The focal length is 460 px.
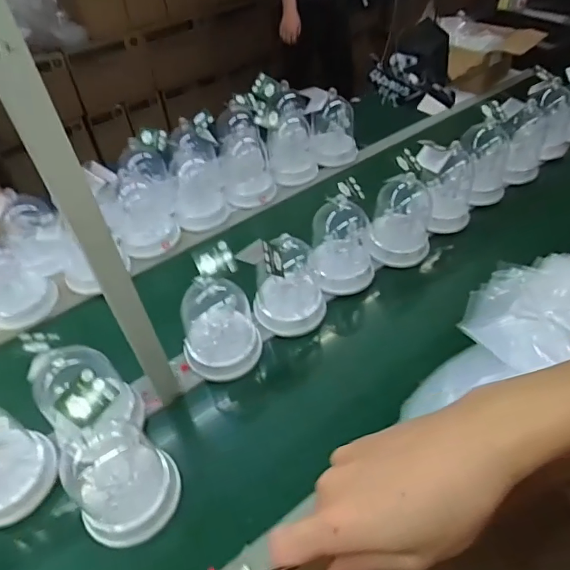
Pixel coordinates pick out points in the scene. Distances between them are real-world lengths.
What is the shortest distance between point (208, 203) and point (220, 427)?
0.58 metres

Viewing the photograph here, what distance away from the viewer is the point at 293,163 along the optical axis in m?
1.38

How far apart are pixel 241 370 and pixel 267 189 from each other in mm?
639

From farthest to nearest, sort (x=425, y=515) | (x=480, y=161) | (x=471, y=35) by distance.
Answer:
(x=471, y=35)
(x=480, y=161)
(x=425, y=515)

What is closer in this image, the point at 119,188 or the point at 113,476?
the point at 113,476

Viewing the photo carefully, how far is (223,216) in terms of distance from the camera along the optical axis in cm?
126.5

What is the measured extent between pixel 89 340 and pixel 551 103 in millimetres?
1439

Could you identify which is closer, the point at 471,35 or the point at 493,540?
the point at 493,540

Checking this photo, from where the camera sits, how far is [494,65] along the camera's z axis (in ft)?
5.57

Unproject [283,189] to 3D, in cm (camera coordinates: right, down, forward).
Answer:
(-0.3, -28.7, 138.5)

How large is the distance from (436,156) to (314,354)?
548 mm

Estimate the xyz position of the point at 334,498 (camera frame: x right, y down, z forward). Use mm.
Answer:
(26, 111, 241)

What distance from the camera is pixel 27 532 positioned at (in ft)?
3.08

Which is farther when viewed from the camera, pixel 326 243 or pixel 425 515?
pixel 326 243

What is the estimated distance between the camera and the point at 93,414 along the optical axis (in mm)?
638

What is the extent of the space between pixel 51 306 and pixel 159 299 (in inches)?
10.50

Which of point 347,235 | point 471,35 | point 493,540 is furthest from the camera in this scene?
point 471,35

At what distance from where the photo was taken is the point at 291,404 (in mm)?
1076

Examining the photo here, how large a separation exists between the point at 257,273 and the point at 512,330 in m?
0.48

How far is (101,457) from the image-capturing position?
0.65m

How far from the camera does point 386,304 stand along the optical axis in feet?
3.95

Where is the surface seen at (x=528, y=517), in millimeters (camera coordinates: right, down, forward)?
(301, 287, 570)

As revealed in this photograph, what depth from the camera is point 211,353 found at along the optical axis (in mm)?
880
